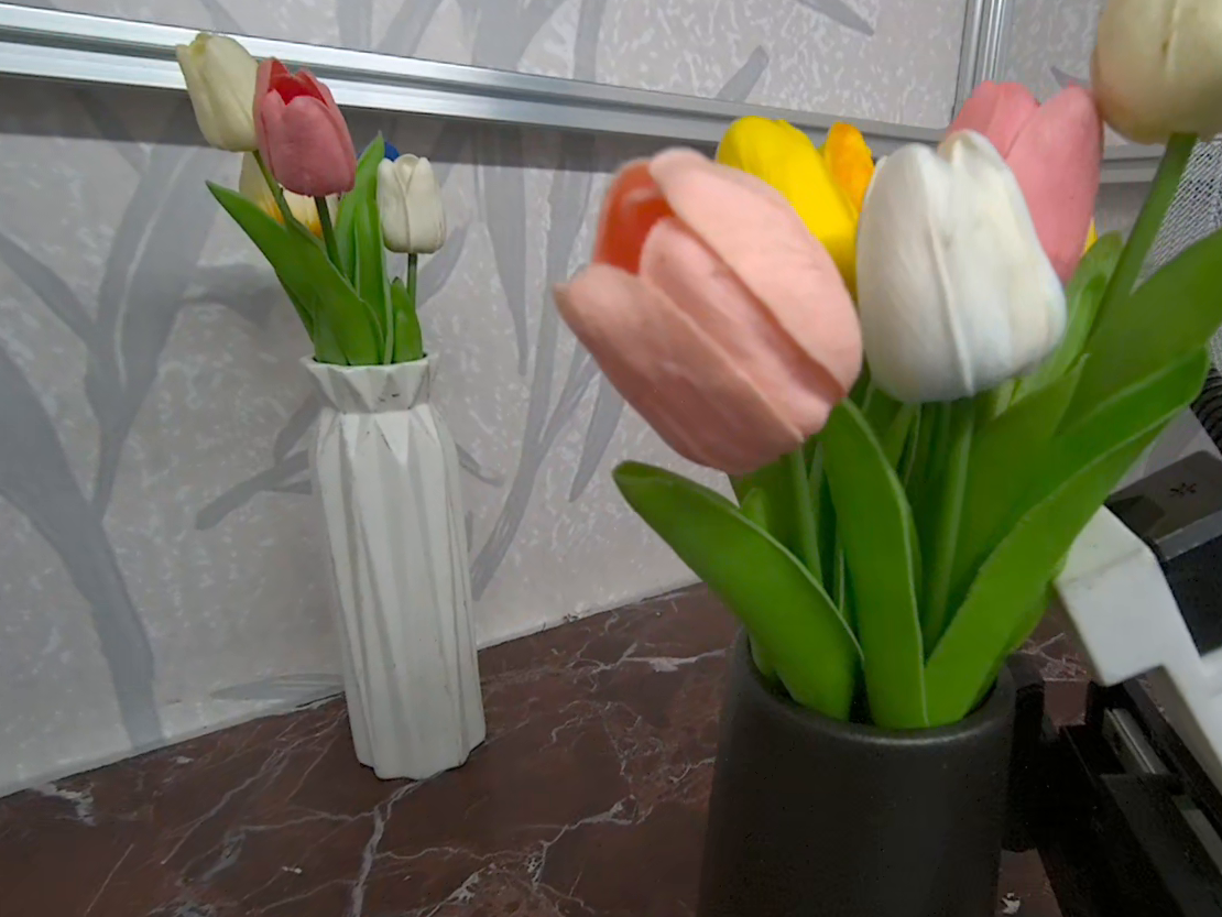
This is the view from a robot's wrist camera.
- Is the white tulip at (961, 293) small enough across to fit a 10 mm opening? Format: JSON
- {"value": false}
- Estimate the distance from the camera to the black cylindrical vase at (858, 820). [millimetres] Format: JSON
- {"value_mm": 172}
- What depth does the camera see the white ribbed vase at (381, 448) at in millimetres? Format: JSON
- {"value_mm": 399}
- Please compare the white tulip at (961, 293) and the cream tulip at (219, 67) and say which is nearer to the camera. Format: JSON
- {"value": "white tulip"}
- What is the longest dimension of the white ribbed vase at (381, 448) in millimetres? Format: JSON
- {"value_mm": 235}
